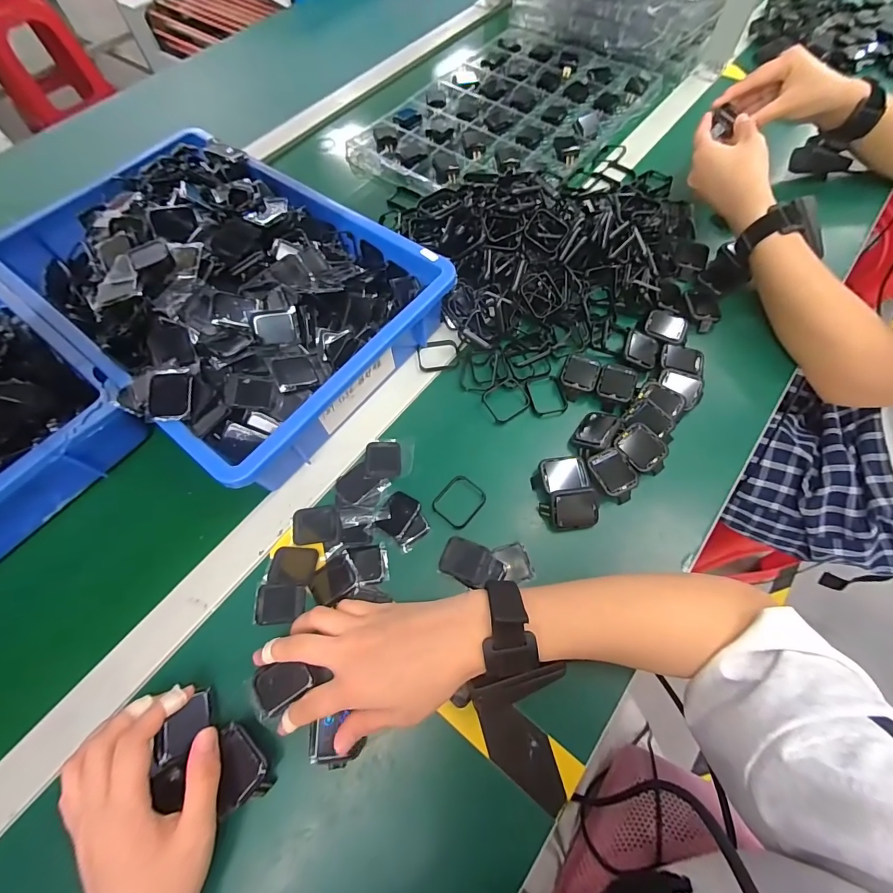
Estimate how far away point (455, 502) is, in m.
0.372
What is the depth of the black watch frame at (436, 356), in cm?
44.3
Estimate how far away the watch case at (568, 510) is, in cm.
36.3
